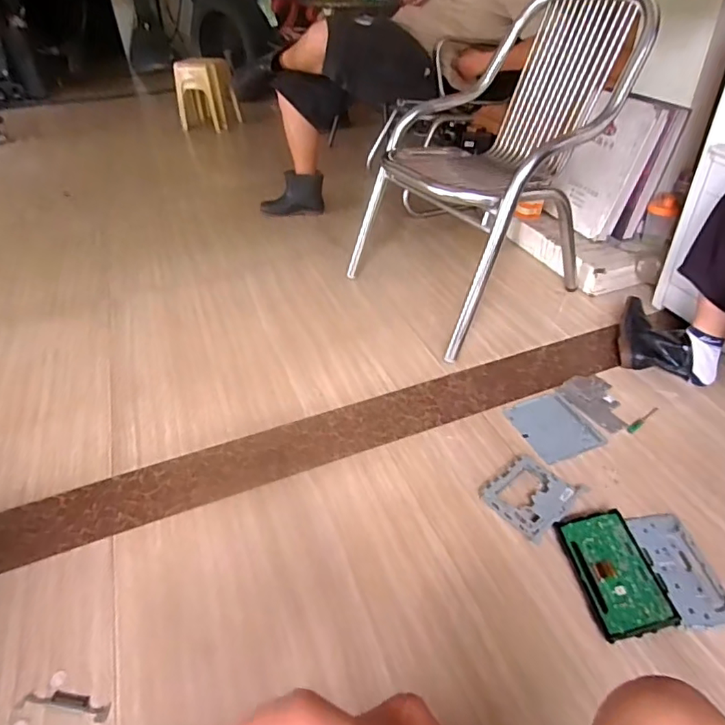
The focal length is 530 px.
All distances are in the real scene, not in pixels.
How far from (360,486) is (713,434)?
74.2 cm

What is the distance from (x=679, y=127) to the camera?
1.38 meters

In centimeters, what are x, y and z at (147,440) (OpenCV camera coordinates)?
(-46.4, 16.7, 117.5)

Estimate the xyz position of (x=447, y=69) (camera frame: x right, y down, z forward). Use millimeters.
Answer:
(279, -956, 1691)

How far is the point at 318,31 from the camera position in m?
1.55

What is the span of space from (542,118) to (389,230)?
24.69 inches

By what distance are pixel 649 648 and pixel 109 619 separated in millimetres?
831

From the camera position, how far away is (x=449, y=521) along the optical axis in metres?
0.96

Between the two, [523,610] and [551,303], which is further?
[551,303]

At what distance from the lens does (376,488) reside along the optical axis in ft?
3.41

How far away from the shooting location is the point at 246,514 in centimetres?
100.0

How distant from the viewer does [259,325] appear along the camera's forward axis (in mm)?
1458

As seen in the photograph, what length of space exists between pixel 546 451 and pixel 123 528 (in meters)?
0.84

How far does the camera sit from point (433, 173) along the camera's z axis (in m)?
1.63

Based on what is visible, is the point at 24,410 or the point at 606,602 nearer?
the point at 606,602

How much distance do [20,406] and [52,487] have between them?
28.6cm

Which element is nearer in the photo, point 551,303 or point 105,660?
point 105,660

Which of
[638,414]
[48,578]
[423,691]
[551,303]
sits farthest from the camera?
[551,303]

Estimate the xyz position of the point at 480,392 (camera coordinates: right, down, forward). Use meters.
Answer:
(0.279, 0.072, 1.253)

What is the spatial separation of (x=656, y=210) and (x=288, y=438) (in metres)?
1.20

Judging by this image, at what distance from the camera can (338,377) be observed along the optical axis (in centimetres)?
128.7

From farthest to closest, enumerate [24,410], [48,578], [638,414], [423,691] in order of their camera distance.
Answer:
[24,410], [638,414], [48,578], [423,691]

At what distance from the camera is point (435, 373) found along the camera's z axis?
1.28 m
